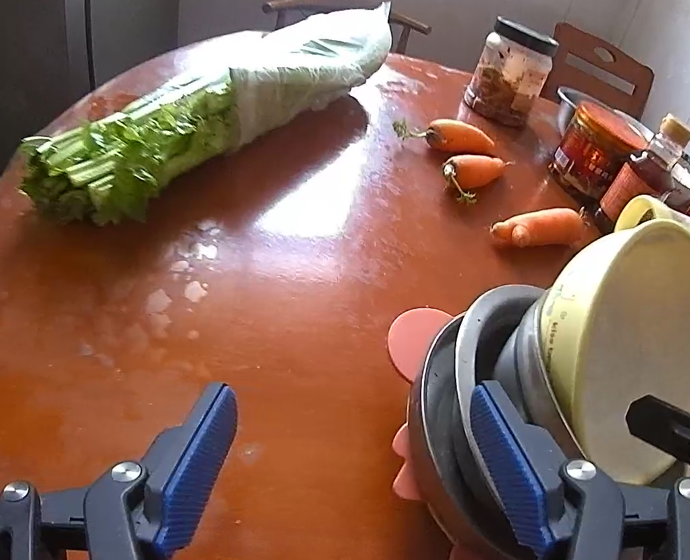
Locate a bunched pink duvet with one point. I can't answer that: there isn't a bunched pink duvet in the photo.
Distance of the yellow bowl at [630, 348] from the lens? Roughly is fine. 5 inches
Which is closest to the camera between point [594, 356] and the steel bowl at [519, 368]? Point [594, 356]
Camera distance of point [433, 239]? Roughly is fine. 12 inches
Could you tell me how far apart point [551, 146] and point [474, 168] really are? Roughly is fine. 10 inches
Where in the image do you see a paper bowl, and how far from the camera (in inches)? No paper bowl in view, so I can't say.
